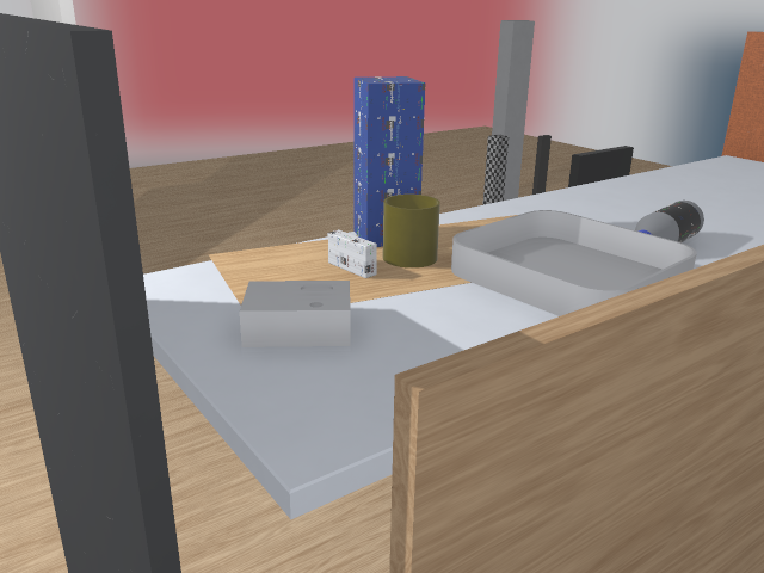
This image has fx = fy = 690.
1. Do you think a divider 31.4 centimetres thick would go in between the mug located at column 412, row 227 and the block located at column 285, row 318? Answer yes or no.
No.
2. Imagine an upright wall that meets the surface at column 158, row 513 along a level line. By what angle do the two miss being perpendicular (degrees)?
90
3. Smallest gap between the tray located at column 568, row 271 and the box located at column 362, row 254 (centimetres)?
10.9
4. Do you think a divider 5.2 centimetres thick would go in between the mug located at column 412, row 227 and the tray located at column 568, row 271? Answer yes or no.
No.
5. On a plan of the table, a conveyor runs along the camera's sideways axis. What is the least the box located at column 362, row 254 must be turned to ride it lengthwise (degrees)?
46
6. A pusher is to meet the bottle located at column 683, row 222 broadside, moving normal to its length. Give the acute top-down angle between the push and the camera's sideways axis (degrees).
44
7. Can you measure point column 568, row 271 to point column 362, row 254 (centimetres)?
29.6
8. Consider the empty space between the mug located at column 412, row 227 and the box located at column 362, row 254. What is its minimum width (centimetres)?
4.4
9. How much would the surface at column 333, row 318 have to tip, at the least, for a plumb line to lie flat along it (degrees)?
0
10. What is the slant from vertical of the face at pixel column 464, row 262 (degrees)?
0
